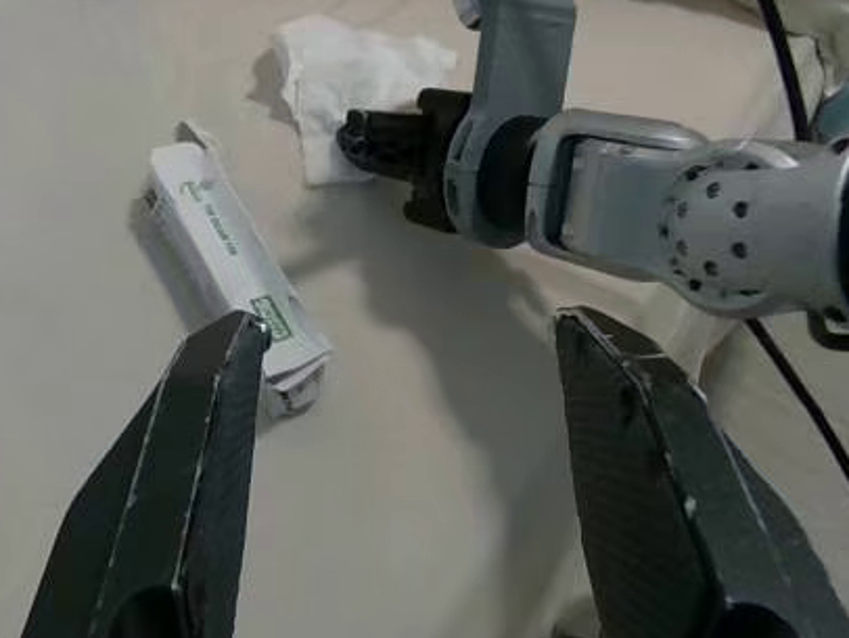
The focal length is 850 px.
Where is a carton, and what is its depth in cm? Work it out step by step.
Pixel: (231, 268)
Edges: (199, 292), (268, 252)
Span in the image = sqrt((268 - 199)^2 + (292 - 252)^2) = 80 px
Real span: about 3.6 cm
Depth = focal length * real span / span in the image = 850 * 3.6 / 80 = 38.2 cm
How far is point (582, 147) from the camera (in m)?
0.328
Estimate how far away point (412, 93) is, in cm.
48.6
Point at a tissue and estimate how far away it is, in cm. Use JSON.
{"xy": [350, 84], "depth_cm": 48.9}
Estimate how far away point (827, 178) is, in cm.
24.9
